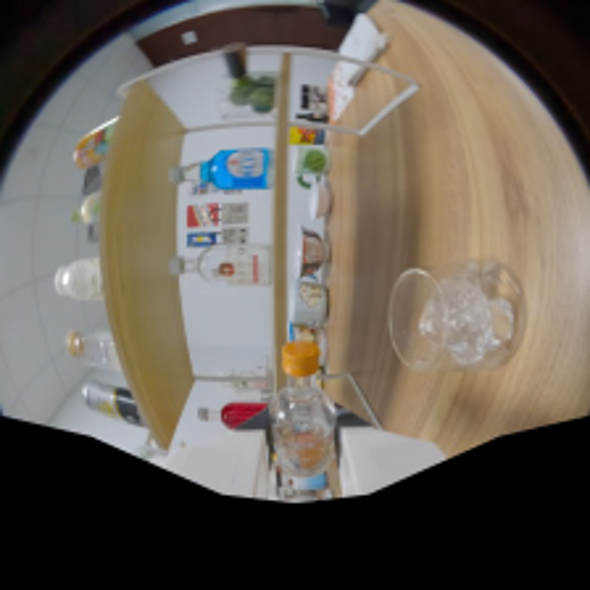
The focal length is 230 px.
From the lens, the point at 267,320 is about 2.143 m away.
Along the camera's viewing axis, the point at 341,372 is 0.509 m out.
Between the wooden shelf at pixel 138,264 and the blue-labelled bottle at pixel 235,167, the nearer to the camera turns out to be the blue-labelled bottle.
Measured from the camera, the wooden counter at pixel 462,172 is 0.138 m away.
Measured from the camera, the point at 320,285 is 0.642 m away.
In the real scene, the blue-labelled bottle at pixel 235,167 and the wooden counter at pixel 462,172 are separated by 0.200 m, point to point.
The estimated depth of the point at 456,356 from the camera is 0.104 m.
